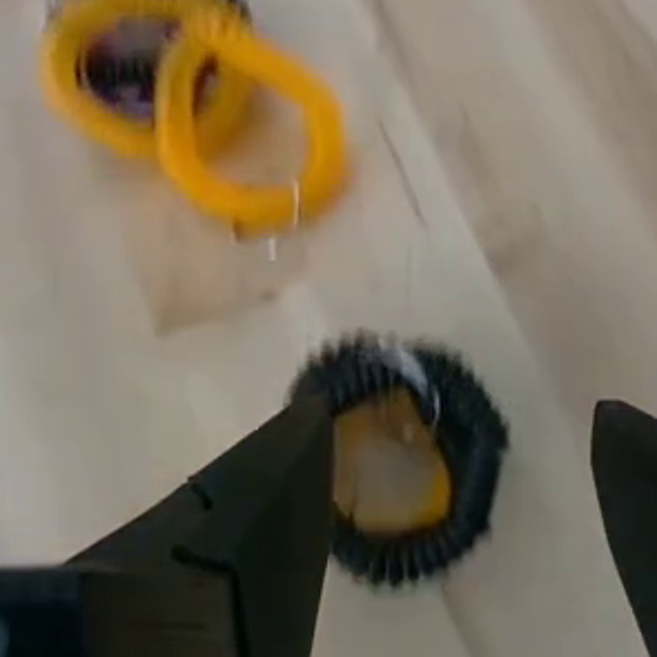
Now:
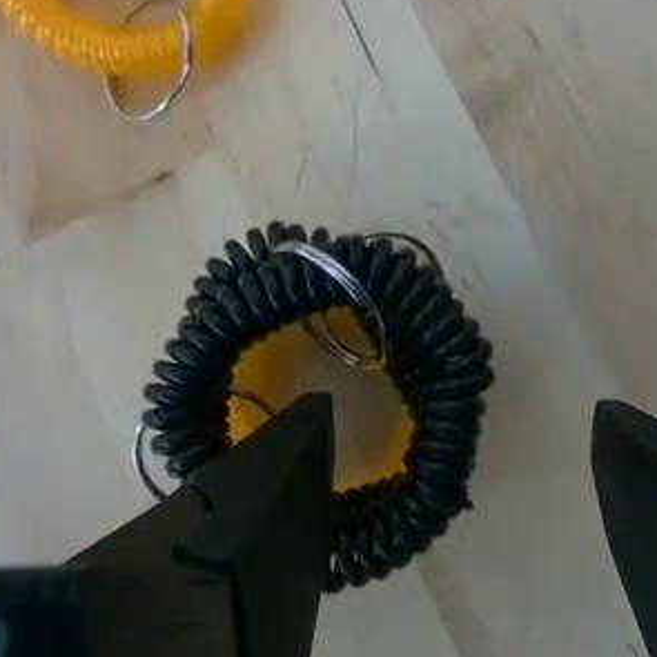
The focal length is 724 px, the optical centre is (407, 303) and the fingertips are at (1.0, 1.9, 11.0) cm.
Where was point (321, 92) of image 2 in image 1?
[386, 244]
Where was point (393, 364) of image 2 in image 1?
[437, 431]
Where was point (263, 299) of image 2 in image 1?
[344, 384]
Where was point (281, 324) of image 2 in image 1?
[356, 402]
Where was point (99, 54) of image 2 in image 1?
[228, 203]
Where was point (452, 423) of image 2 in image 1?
[479, 472]
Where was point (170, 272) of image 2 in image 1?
[269, 366]
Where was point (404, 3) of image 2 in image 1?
[447, 186]
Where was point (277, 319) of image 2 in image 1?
[352, 399]
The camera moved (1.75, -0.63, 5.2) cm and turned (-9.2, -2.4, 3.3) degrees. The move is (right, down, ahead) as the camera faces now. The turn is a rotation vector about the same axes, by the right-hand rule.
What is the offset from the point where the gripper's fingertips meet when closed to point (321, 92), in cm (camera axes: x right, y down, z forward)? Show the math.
In image 1: (386, 244)
Lens distortion: small
With the camera's turn undone = (386, 244) rotated by (9.2, 2.4, -3.3) degrees = (409, 125)
Shift in x = 409 - 321 = 88 px
Pixels from centre = 409 - 407 = 2 px
Depth = (focal length * move right - pixels from centre * move ahead) / shift = (724 * 1.75 - 2 * 5.2) / 88 = (1267 - 10.4) / 88 = 1256.6 / 88 = 14.3 cm
Right of the camera = (x - centre x) * depth / focal length = (321 - 407) * 14.3 / 724 = -1.7 cm
Down from the camera = (y - centre y) * depth / focal length = (92 - 303) * 14.3 / 724 = -4.2 cm
Offset = (right, down, depth) - fingertips = (-1.7, -4.2, 14.3) - (1.0, 1.9, 11.0) = (-2.7, -6.1, 3.3) cm
Between the fingers? no
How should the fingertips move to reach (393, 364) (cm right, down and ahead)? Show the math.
In image 1: (437, 431)
Lens distortion: small
With the camera's turn undone = (437, 431) rotated by (9.2, 2.4, -3.3) degrees = (471, 311)
Shift in x = 471 - 393 = 78 px
Pixels from centre = 471 - 407 = 64 px
Depth = (focal length * move right - pixels from centre * move ahead) / shift = (724 * 1.75 - 64 * 5.2) / 78 = (1267 - 332.8) / 78 = 934.2 / 78 = 12.0 cm
Right of the camera = (x - centre x) * depth / focal length = (393 - 407) * 12.0 / 724 = -0.2 cm
Down from the camera = (y - centre y) * depth / focal length = (364 - 303) * 12.0 / 724 = 1.0 cm
Offset = (right, down, depth) - fingertips = (-0.2, 1.0, 12.0) - (1.0, 1.9, 11.0) = (-1.2, -0.9, 1.0) cm
Between the fingers? maybe
